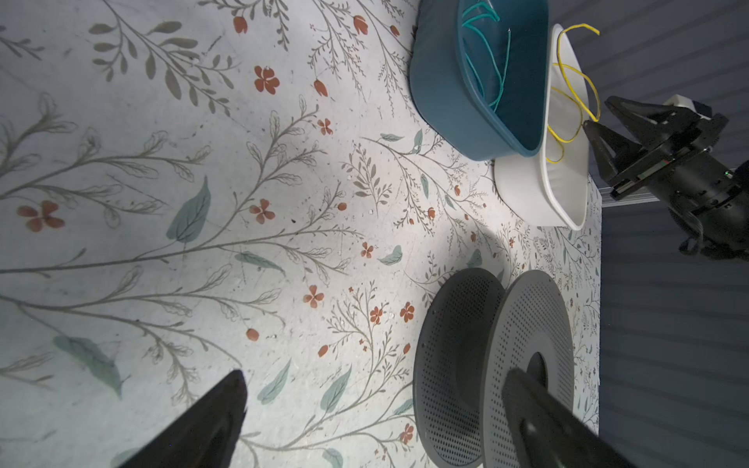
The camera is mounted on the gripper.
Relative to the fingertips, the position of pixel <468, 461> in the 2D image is lower.
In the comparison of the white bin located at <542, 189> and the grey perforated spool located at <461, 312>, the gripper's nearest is the grey perforated spool.
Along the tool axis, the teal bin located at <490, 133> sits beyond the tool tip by 0.20m.
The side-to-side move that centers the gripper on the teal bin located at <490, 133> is 0.11m to the right.
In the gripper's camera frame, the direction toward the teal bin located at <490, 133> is up.
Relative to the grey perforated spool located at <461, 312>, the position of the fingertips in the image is lower.
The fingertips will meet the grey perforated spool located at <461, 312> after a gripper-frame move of 0.10m to the right, 0.11m down and 0.15m forward.
